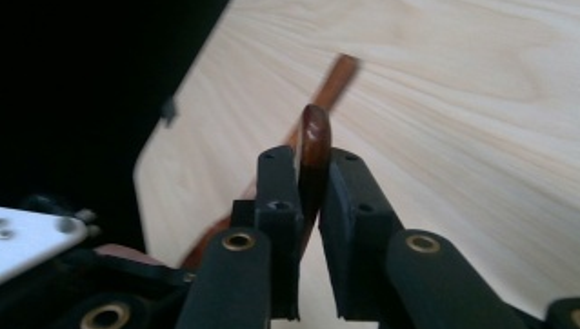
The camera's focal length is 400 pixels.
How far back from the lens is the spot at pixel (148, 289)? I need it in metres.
Maybe 0.20 metres.

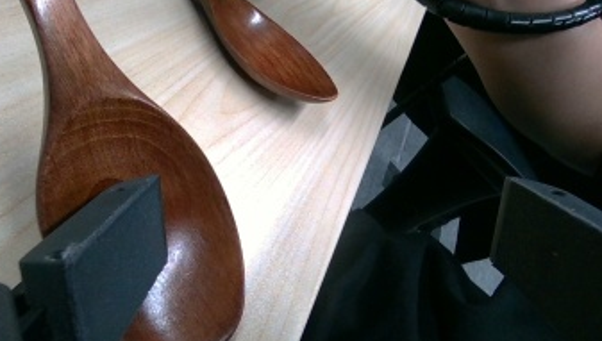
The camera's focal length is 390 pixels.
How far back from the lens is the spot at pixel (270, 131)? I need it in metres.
Maybe 0.16 metres.

